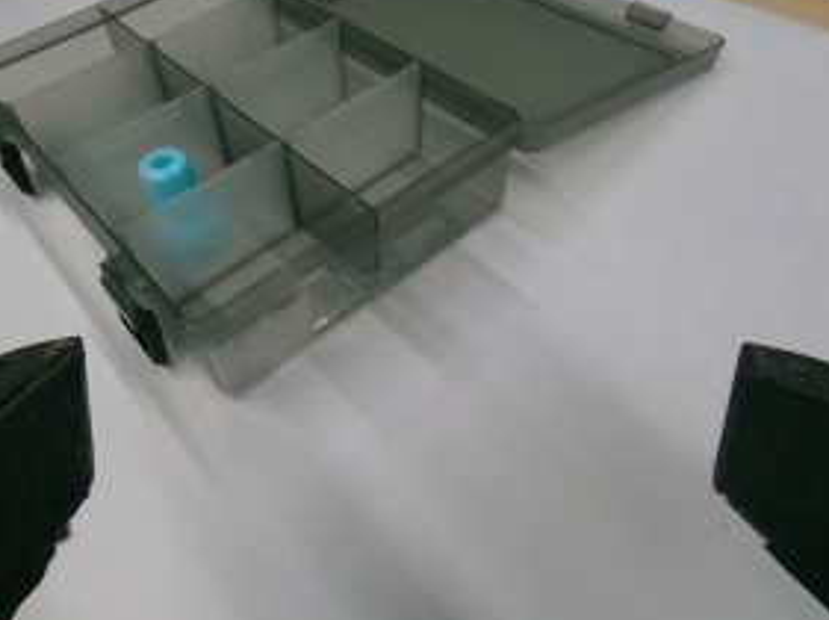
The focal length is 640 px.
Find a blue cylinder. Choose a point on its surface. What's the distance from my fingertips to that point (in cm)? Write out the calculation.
Where the fingertips would meet: pixel (389, 347), depth ≈ 11.2 cm
Blue cylinder: pixel (166, 175), depth ≈ 21.5 cm
Forward = object depth - fingertip depth = 21.5 - 11.2 = 10.3 cm
Right of the fingertips ≈ -6.6 cm
Down from the fingertips ≈ -5.1 cm
Straight-line distance = sqrt(forward^2 + right^2 + down^2) = sqrt(10.3^2 + (-6.6)^2 + (-5.1)^2) = 13.3 cm
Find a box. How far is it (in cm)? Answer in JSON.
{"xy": [305, 323], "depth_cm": 20.2}
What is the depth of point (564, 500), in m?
0.173
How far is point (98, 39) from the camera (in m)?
0.297
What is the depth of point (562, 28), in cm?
31.1
